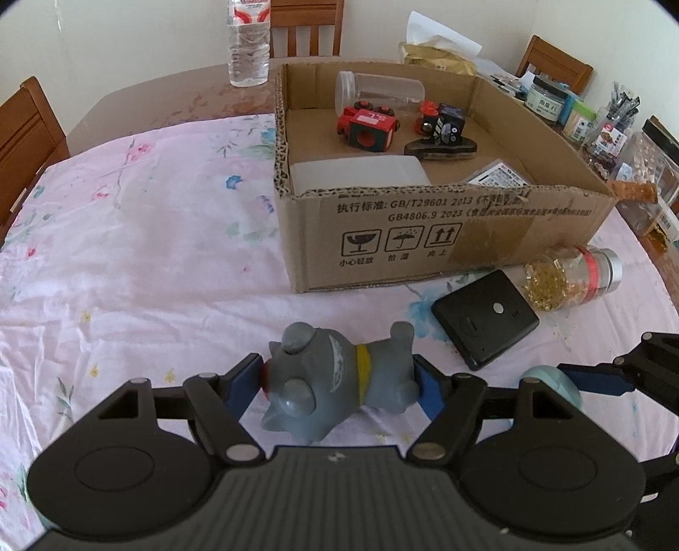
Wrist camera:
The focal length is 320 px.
Q1. What distance is there between point (225, 132) and the grey toy dog at (337, 381)?
A1. Somewhere around 29.6 cm.

Q2. For my depth test, please say which of the cardboard box at (424, 237) and the grey toy dog at (337, 381) is the farther object.
A2. The cardboard box is more distant.

Q3. Taking depth into account, what's the distance between point (229, 260) and point (572, 161)?
A3. That's roughly 29.6 cm.

Q4. Does point (453, 91) fall at a range of less than 50 cm from the camera? (yes/no)
A4. yes

Q5. Find the distance between point (225, 132) and the camera.
A5. I'd say 30.0 cm.

Q6. How much is the distance from the cardboard box at (424, 237) to point (470, 171)?
A6. Best guess: 13.5 cm.

Q7. Does point (450, 346) fall at a range of less than 10 cm from the camera? (yes/no)
A7. no

